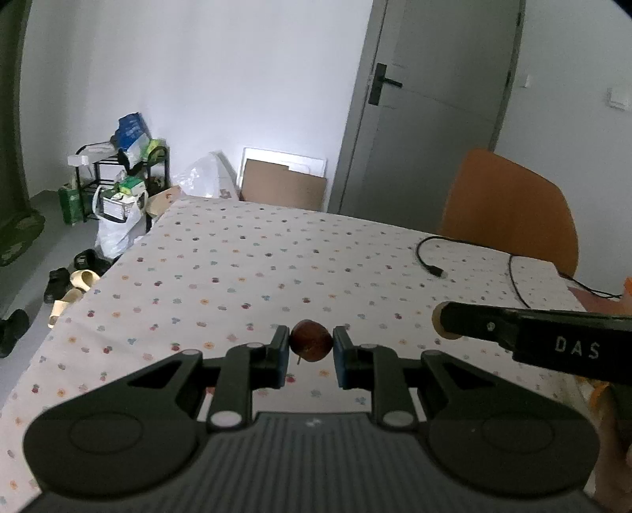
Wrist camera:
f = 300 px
**How far back from the small dark-red round fruit near (311, 345) is the spot at pixel (425, 154) along the optical axis?**
53.8 in

**In this picture, how far from the camera is the spot at pixel (137, 470)?**
1.5 in

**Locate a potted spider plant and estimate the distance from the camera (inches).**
Potted spider plant not found

**How far is the spot at pixel (370, 27) from where the picture was taken?**
44.8 in

**Which object, the spot at pixel (267, 163) or the chair, has more distance to the camera?**
The spot at pixel (267, 163)

